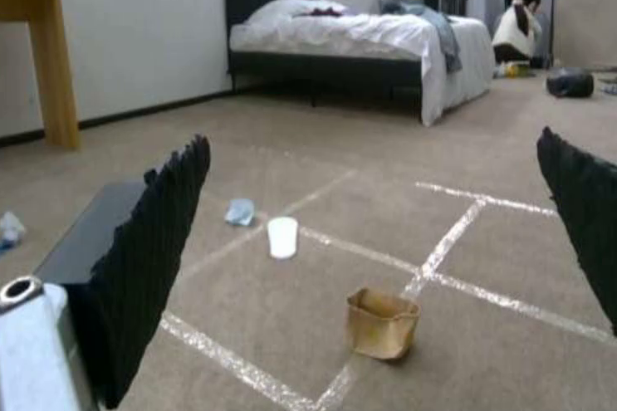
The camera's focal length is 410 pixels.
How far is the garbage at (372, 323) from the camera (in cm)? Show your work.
Real size ≈ 15.3 cm
Edge pixels: (348, 316), (413, 335)
Apparent size = √((413 − 348)² + (335 − 316)²) = 68 px
Distance from the camera = focal length × real size ÷ apparent size = 410 × 15.3 ÷ 68 = 92.2 cm
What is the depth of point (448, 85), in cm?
303.0
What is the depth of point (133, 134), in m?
2.70
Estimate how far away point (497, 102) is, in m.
3.51
